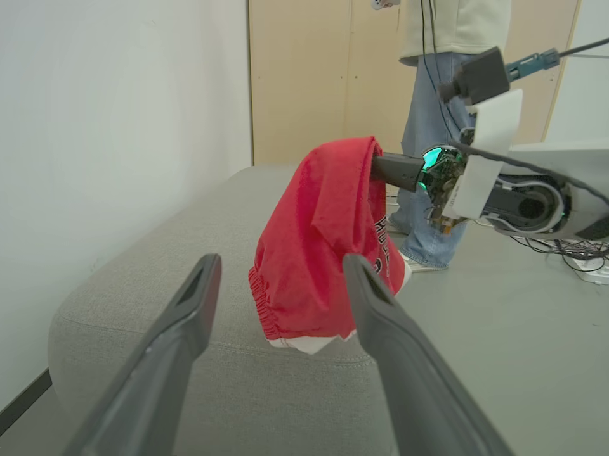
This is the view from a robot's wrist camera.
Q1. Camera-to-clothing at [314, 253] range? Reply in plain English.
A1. I'd estimate 22.8 cm.

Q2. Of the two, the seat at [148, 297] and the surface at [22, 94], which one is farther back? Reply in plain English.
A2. My answer is the surface at [22, 94].

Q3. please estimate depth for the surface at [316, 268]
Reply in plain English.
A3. Somewhere near 22.3 cm.

